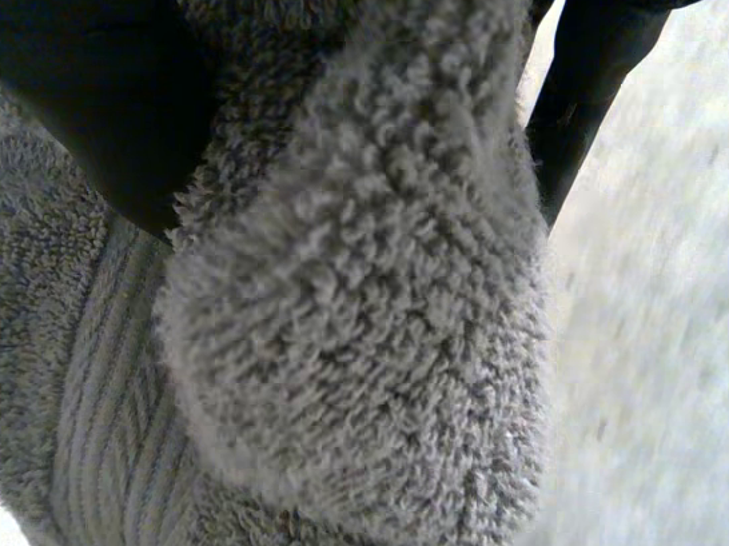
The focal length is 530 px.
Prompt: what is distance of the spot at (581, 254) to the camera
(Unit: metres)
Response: Around 0.495 metres.

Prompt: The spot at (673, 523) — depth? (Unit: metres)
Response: 0.451 metres, roughly.

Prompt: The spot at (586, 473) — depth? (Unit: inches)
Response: I'd estimate 17.8 inches.

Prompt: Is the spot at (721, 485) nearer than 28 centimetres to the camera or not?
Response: No.

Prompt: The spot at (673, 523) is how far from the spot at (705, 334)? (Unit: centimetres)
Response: roughly 16.9 centimetres

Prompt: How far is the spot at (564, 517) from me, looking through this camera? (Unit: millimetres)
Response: Its depth is about 441 millimetres.

